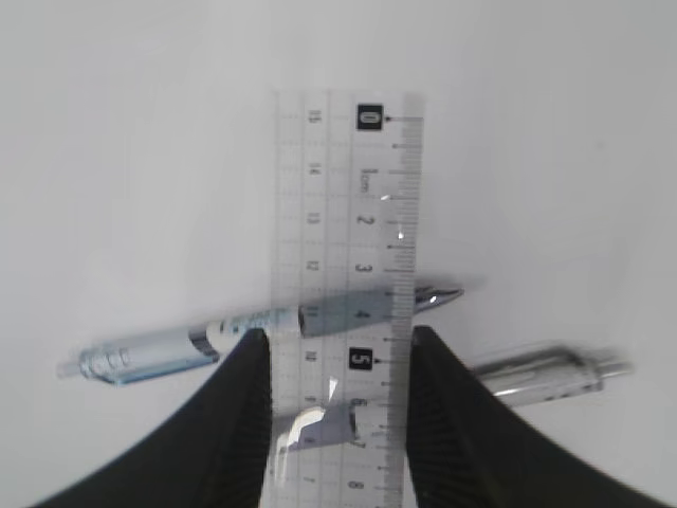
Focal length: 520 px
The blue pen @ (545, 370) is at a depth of 17.6 centimeters.
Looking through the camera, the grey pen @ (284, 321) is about 17.2 centimeters away.
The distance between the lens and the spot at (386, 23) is 15.7 centimeters.
